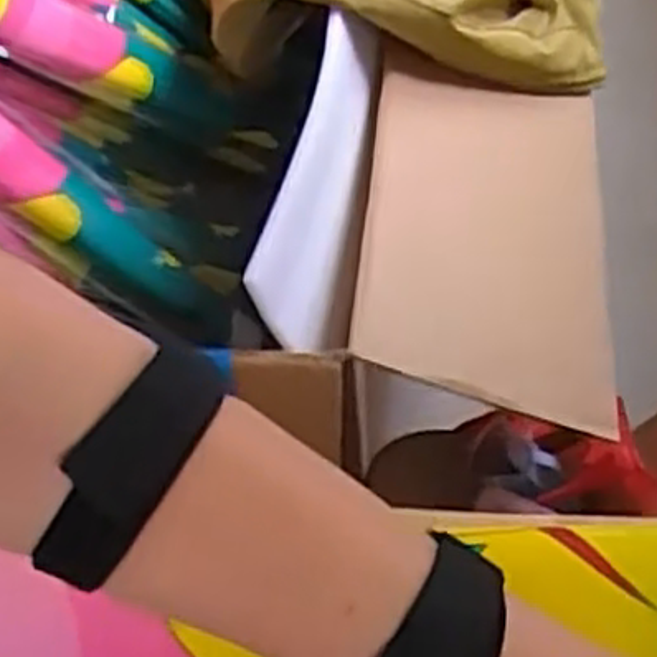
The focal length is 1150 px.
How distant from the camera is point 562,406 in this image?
76.7cm

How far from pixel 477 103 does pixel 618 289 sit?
0.46 m

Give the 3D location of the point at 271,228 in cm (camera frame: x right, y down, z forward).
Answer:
(-3.7, -6.6, 75.3)

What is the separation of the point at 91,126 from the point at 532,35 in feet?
1.23

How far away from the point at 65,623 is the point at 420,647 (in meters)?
0.18

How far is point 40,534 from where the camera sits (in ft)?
1.03

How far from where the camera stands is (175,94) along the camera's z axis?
1.03 meters

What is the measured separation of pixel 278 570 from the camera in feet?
0.98

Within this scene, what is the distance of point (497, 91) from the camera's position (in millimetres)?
946

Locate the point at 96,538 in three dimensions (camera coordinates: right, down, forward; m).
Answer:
(-0.061, 0.055, 0.304)

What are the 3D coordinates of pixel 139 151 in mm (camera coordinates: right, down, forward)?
(-169, -160, 1029)

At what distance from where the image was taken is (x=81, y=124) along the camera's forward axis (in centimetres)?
96.2

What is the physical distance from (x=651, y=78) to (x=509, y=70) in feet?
1.68

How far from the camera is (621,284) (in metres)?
1.33

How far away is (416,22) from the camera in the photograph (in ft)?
2.93

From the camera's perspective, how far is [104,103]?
0.93m
